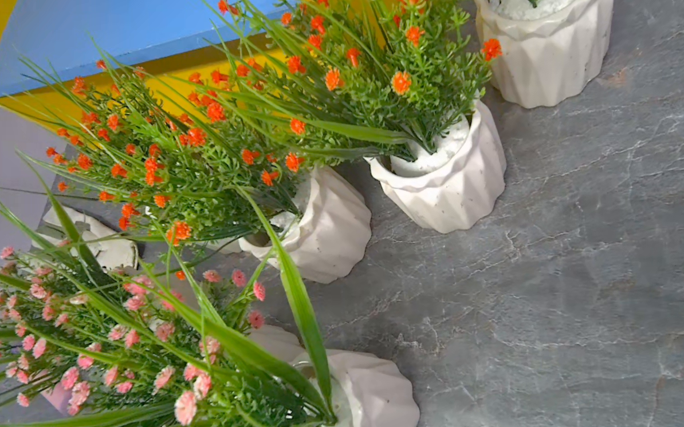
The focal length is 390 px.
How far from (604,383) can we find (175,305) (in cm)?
25.4

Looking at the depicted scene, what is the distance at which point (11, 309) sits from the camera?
30.1 cm

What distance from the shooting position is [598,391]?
21.4 cm

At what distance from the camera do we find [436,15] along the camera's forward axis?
189mm

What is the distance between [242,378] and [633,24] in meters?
0.351

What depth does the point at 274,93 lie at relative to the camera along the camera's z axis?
0.213m

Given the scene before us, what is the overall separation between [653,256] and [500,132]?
140mm

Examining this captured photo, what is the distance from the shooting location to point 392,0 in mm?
191

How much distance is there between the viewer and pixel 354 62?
7.91 inches

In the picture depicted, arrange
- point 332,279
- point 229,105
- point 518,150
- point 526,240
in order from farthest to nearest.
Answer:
point 332,279
point 518,150
point 526,240
point 229,105

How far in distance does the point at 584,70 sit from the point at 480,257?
0.471 ft

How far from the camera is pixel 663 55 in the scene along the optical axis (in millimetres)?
262

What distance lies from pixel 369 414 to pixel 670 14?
33.9cm

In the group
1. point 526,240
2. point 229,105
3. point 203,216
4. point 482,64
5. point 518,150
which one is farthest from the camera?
point 518,150

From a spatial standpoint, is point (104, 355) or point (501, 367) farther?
point (501, 367)

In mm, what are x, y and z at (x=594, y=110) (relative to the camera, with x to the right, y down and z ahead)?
(189, -72, 275)

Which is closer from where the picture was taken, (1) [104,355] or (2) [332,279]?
(1) [104,355]

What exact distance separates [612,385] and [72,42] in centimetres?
52.9

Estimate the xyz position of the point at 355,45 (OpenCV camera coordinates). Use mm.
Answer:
(9, -78, 205)

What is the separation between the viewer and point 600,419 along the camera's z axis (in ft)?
0.685

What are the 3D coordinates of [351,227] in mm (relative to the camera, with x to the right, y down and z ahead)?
(10, 12, 316)

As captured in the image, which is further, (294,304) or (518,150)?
(518,150)

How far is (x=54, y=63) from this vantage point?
426 mm
